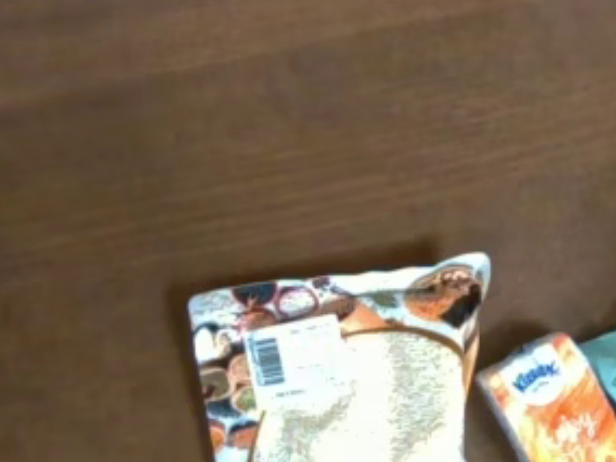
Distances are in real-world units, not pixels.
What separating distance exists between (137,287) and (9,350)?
7.0cm

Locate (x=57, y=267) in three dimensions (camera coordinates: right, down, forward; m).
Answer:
(-0.129, 0.020, 0.380)

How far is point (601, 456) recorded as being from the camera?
330 millimetres

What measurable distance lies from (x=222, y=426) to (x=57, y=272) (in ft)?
0.39

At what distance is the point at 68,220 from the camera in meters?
0.39

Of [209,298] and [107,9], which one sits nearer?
[209,298]

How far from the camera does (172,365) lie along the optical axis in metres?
0.37

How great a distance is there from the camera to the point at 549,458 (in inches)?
13.00

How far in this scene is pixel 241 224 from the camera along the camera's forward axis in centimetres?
38.5

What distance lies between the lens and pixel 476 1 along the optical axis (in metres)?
0.41

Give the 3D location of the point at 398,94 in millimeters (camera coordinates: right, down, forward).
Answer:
(52, -77, 400)

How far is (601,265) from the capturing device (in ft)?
1.24

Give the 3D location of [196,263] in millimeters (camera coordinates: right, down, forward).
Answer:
(-58, 17, 380)

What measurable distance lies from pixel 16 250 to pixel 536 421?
0.28m

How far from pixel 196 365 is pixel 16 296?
0.10 metres

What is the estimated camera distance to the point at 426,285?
358 millimetres

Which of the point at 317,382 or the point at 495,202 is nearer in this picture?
the point at 317,382

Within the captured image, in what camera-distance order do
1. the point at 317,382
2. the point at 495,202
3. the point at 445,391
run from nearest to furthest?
1. the point at 445,391
2. the point at 317,382
3. the point at 495,202

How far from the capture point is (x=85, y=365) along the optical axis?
1.213 feet

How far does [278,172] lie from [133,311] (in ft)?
0.35

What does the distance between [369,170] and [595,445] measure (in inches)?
7.30

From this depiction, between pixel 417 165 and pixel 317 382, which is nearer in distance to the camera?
pixel 317 382

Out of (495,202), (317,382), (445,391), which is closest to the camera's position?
(445,391)
